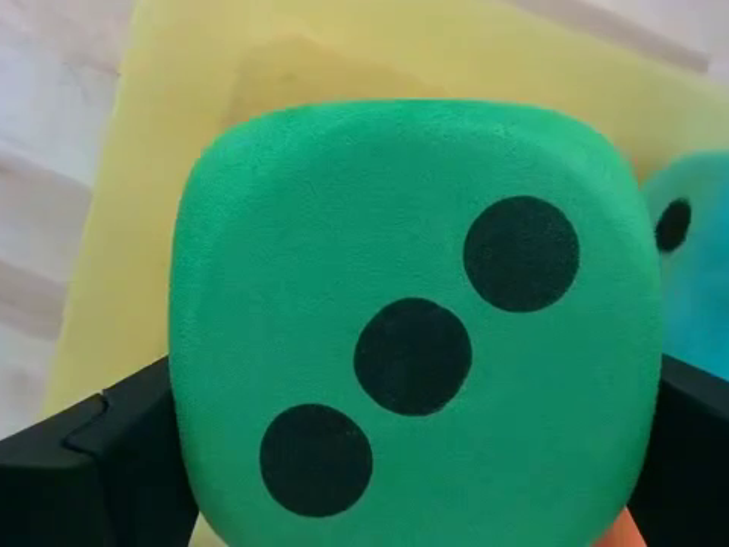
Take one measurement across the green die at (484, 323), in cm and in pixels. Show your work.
Real size ≈ 7.2 cm
Endpoints: (170, 323), (658, 323)
Apparent size = 658 − 170 = 488 px
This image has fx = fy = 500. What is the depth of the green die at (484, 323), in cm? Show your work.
Depth = focal length × real size / apparent size = 500 × 7.2 / 488 = 7.4 cm
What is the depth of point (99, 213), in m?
0.200
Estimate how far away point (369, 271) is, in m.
0.071
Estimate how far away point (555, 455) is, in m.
0.075
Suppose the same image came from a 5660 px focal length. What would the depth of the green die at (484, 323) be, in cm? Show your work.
Depth = focal length × real size / apparent size = 5660 × 7.2 / 488 = 83.5 cm
